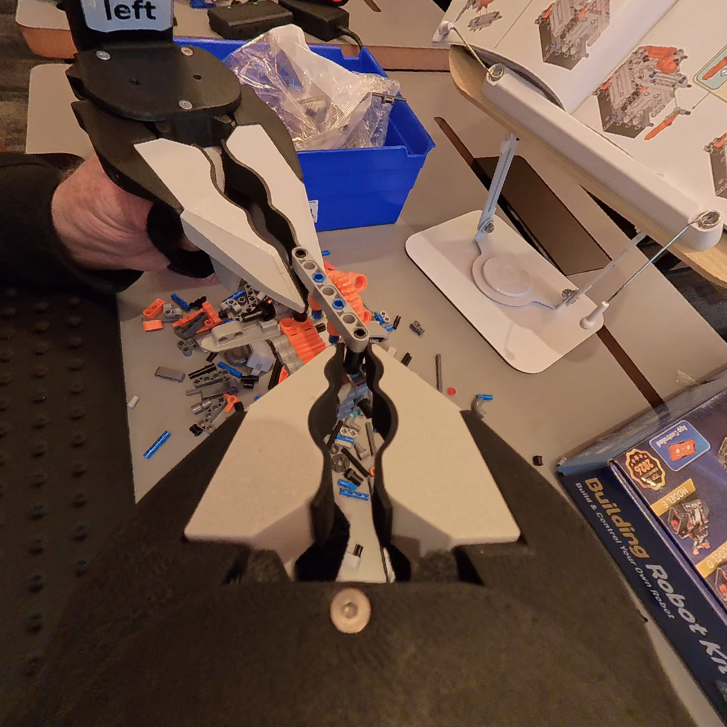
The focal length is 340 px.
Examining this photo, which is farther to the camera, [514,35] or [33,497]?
[514,35]

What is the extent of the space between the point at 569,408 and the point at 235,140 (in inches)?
14.42

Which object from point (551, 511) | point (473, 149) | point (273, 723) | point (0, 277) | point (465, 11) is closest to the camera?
point (273, 723)

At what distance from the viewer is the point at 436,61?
67.9 cm

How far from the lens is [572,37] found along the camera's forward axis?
25.5 cm

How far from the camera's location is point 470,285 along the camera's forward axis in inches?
16.23

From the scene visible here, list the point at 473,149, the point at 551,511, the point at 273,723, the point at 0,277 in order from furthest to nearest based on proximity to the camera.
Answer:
the point at 473,149 → the point at 0,277 → the point at 551,511 → the point at 273,723

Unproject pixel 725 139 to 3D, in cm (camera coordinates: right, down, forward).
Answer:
(23.5, -14.4, 23.3)

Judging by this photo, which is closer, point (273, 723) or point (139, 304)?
point (273, 723)

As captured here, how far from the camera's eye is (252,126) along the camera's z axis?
18.2 centimetres

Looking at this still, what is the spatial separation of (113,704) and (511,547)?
0.062 m

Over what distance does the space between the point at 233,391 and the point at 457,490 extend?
0.853ft

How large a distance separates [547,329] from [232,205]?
36.7 centimetres

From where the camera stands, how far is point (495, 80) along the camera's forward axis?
0.932 ft

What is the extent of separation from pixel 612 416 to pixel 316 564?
0.330 metres

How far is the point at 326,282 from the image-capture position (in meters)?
0.143

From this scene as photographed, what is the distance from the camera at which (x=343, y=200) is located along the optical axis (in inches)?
15.20

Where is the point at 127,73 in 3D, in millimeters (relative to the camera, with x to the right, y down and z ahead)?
(-112, -136, 163)

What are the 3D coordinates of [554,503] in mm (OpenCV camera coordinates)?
(40, 29, 70)

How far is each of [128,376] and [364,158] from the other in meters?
0.302

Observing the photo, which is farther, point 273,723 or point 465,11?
point 465,11

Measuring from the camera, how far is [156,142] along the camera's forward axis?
0.156 meters

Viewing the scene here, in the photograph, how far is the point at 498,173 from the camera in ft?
1.201
